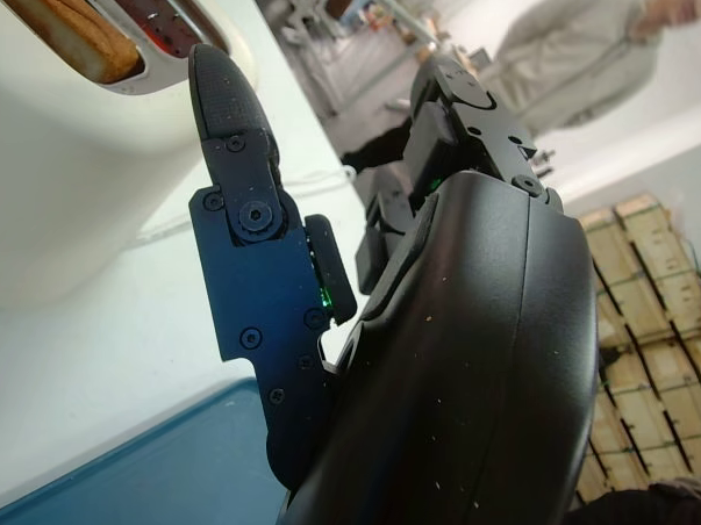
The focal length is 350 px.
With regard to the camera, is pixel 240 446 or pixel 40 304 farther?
pixel 240 446

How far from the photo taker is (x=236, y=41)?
158 millimetres

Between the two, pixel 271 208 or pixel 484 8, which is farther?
pixel 484 8

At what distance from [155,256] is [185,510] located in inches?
6.52

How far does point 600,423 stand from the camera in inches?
101.95

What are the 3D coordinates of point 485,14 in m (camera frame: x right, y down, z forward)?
(1.200, -2.209, 3.036)

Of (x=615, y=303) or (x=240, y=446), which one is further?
(x=615, y=303)

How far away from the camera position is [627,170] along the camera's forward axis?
2.857 meters

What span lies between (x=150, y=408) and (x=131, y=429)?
0.014m

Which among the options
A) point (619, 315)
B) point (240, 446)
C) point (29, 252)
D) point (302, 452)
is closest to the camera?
point (302, 452)

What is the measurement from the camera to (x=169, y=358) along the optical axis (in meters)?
0.237

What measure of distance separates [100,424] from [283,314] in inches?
7.66

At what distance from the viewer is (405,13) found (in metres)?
1.464

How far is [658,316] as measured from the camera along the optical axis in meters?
2.461

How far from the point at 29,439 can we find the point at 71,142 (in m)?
0.161

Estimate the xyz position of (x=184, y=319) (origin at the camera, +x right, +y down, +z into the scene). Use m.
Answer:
(-0.121, 0.042, 0.254)

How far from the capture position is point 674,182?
264.5 centimetres

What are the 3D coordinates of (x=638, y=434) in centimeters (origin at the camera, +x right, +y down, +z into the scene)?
(202.8, 121.4, 246.7)

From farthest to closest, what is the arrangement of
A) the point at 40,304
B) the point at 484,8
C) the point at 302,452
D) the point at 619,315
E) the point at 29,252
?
the point at 484,8
the point at 619,315
the point at 40,304
the point at 29,252
the point at 302,452

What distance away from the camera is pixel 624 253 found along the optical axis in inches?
108.87

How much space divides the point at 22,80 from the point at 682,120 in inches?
152.53

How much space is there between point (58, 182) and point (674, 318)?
330.2 cm

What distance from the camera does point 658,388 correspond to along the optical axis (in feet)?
7.955
